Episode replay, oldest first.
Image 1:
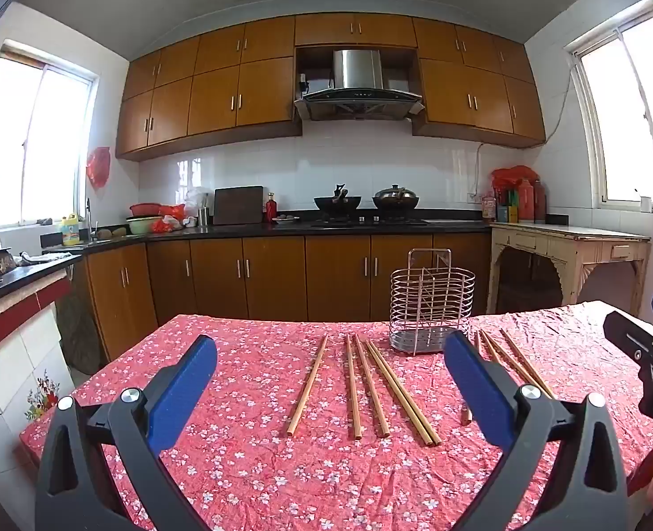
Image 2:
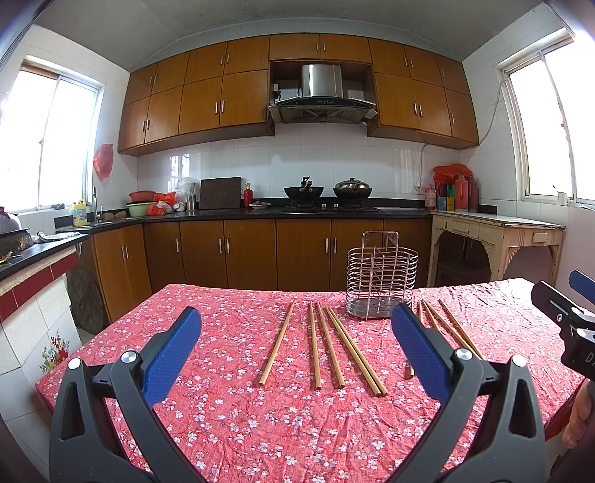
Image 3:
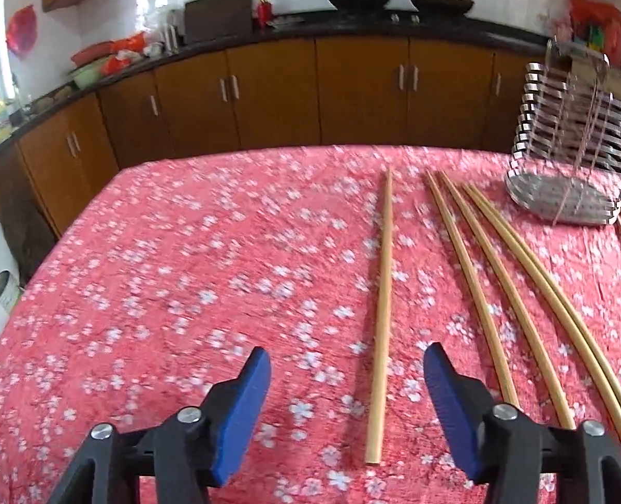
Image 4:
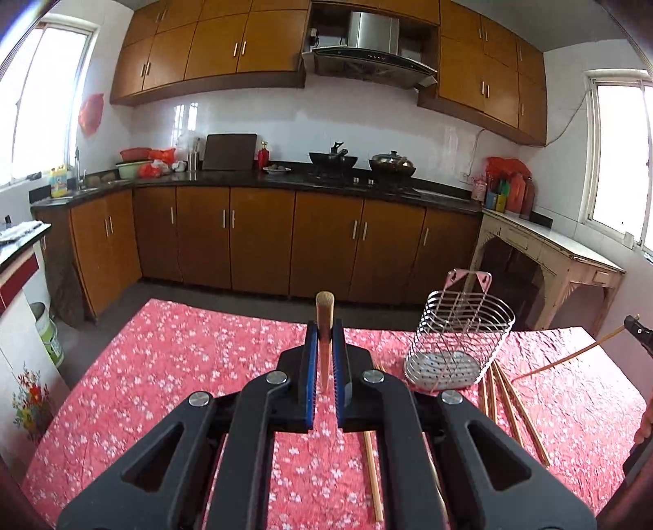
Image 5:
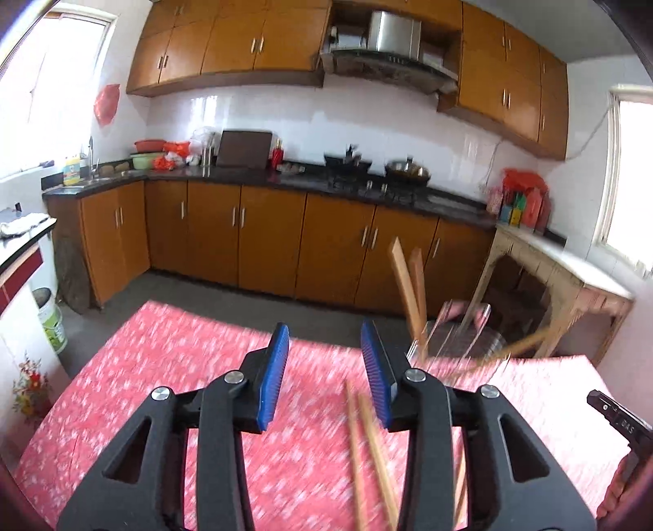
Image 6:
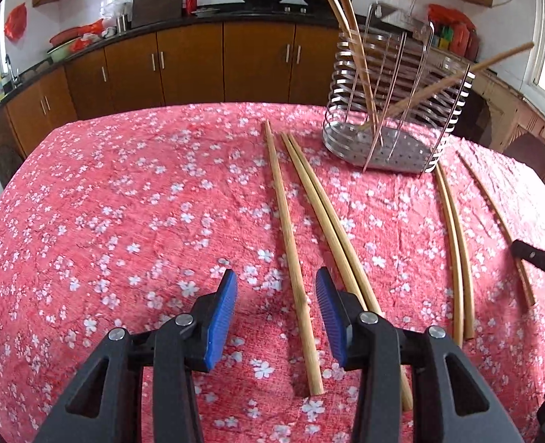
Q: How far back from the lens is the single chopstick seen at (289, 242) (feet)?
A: 0.5
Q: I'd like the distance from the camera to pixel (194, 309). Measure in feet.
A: 0.3
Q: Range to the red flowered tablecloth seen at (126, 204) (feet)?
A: 0.6
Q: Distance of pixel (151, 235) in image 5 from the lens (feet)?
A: 4.9
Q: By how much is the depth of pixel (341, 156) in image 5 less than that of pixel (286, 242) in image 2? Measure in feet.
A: 0.7
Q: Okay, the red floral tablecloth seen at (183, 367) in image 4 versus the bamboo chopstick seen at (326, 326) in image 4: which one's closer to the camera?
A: bamboo chopstick
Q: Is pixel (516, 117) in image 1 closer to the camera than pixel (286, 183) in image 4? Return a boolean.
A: false
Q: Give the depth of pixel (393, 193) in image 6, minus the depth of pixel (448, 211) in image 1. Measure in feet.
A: -6.0
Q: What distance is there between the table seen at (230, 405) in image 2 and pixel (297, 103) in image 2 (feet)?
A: 6.0
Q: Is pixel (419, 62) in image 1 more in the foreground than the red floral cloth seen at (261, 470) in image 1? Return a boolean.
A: false
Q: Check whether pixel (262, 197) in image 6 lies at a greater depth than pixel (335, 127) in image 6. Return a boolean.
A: false
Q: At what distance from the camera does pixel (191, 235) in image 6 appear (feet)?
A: 0.5
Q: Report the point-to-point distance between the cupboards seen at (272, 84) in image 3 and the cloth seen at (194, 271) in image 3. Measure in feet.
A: 4.0
